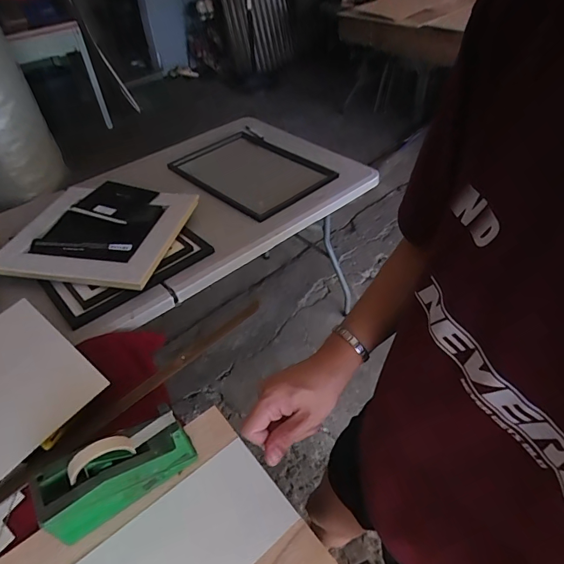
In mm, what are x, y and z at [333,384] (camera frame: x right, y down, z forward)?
(53, 106, 418)

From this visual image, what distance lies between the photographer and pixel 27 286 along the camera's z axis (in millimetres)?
971

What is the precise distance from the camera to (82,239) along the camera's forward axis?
101.6cm

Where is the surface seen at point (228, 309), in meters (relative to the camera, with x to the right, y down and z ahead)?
(-0.253, 0.130, 1.938)

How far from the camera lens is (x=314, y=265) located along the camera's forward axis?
2112 millimetres

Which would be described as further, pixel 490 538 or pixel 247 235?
pixel 247 235

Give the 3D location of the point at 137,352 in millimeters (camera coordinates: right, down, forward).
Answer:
(-306, 151, 863)

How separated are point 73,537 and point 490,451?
559mm

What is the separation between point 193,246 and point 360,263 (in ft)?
4.119

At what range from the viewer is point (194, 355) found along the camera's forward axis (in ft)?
2.572

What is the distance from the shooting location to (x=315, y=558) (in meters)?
0.538

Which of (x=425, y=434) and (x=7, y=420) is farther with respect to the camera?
(x=7, y=420)

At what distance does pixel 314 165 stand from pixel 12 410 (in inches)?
42.34

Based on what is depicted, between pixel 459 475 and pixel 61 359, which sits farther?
pixel 61 359

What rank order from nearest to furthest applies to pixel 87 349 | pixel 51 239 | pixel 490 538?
pixel 490 538, pixel 87 349, pixel 51 239

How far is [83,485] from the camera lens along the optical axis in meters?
0.533

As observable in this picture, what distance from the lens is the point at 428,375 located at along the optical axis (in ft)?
1.127

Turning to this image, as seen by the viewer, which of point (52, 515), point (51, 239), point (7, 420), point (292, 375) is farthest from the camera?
point (51, 239)

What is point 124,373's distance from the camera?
79.7 cm

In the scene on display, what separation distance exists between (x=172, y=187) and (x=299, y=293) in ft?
2.694

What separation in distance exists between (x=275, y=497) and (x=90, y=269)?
0.664 metres

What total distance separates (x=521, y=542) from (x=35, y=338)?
0.977 meters

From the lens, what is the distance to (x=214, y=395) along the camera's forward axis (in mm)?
1594
